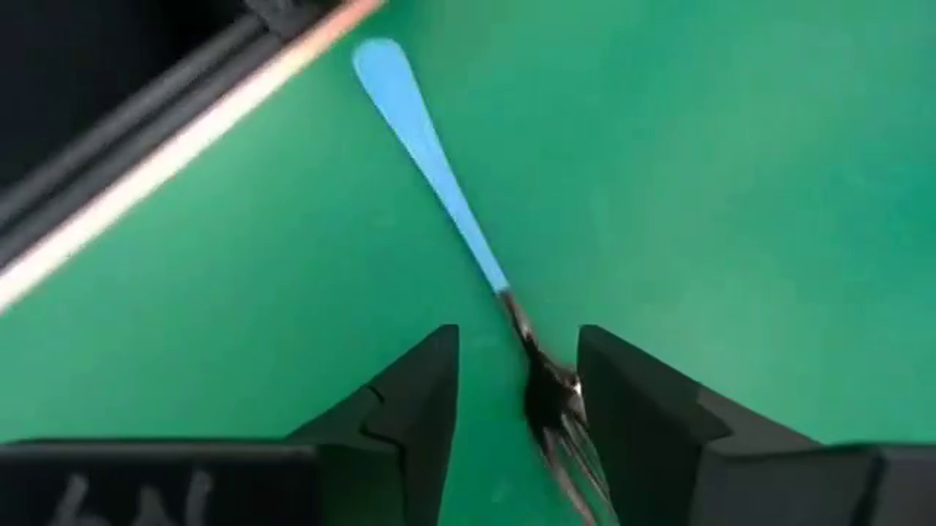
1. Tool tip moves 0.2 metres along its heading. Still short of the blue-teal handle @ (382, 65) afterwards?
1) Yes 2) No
2)
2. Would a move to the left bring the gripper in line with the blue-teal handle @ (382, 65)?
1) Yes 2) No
1)
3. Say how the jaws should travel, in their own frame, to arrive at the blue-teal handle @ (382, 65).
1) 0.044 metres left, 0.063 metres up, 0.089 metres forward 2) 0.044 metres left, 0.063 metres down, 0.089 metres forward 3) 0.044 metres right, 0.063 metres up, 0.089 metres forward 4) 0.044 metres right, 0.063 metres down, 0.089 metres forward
1)
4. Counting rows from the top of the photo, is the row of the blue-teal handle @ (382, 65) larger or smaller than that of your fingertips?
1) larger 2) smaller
2)
